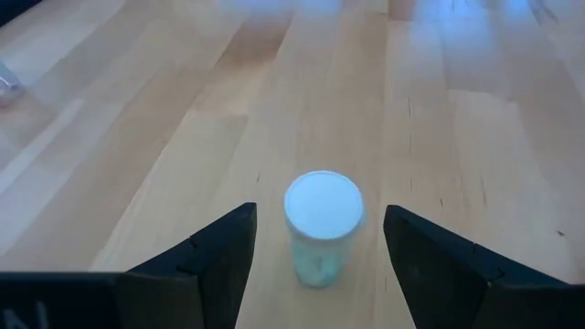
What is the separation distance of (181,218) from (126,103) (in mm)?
119

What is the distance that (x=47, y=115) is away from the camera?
0.220 m

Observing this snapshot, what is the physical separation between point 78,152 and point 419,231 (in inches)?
8.52

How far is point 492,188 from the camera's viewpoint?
171 millimetres

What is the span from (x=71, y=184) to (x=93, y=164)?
1.7 cm

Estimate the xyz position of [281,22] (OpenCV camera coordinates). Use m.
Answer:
(-0.013, -0.145, 0.294)

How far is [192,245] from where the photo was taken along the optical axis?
72mm

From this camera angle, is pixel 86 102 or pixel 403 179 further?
pixel 86 102

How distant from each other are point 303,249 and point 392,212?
35mm

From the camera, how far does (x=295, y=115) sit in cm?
21.2

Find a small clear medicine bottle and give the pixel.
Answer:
(322, 224)

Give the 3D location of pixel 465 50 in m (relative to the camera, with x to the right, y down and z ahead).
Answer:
(0.149, -0.102, 0.257)

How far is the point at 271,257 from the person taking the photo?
15.1 centimetres

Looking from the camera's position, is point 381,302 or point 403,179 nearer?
point 381,302

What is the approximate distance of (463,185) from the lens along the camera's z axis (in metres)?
0.173

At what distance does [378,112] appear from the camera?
212mm

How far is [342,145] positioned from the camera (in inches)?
7.65

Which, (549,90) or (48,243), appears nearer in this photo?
(48,243)
